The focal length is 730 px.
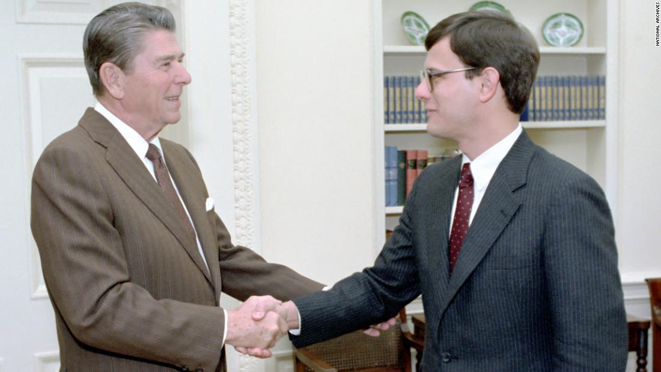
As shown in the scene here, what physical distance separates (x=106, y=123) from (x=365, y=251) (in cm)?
187

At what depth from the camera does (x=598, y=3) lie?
13.5 ft

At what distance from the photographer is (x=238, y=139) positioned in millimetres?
3334

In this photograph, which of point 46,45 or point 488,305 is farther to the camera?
point 46,45

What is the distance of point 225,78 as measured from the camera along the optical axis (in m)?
3.29

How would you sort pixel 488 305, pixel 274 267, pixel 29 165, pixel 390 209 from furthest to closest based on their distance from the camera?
pixel 390 209 > pixel 29 165 > pixel 274 267 > pixel 488 305

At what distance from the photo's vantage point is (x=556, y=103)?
4043 mm

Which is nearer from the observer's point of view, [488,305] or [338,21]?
[488,305]

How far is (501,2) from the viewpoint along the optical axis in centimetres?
416

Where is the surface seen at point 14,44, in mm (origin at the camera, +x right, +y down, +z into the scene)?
(-1381, -620, 3193)

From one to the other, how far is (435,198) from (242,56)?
160cm

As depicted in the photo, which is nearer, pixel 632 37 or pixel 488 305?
pixel 488 305

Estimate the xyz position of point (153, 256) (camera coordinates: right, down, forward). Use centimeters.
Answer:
(-47, 19, 193)

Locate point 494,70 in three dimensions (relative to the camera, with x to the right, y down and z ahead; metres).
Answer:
(0.43, -0.30, 1.91)

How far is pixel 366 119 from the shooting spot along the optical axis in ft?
11.7

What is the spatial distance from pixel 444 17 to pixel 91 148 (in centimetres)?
265

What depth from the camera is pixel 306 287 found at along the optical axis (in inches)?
99.5

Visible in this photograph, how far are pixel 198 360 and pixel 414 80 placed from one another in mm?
2320

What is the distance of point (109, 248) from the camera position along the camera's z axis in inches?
72.3

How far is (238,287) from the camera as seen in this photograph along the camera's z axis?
2.52 metres

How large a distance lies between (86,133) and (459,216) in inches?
40.4

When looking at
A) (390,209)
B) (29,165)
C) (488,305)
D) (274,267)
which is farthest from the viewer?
(390,209)

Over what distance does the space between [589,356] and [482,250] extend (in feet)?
1.11
